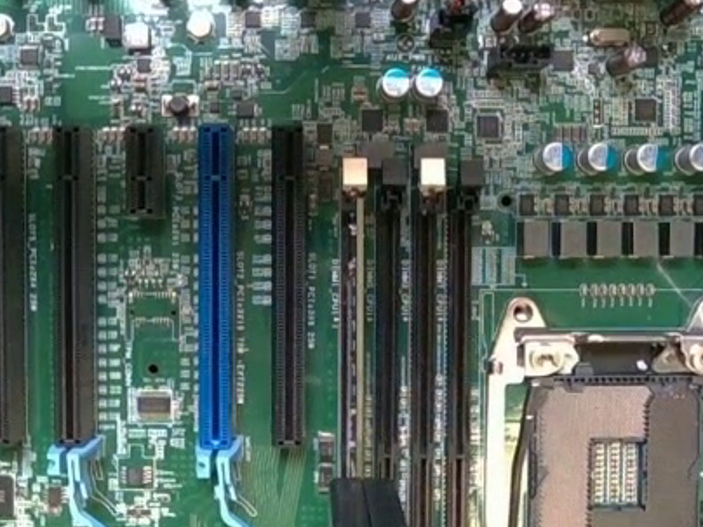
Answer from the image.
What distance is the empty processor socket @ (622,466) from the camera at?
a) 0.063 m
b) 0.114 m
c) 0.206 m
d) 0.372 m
c)
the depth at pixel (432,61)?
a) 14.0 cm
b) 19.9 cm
b)
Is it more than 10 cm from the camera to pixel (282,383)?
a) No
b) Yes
b)
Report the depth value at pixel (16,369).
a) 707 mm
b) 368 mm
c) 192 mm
c)
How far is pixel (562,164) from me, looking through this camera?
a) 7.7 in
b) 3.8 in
a)
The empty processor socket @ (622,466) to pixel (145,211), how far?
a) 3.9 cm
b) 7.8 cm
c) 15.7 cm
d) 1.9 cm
c)
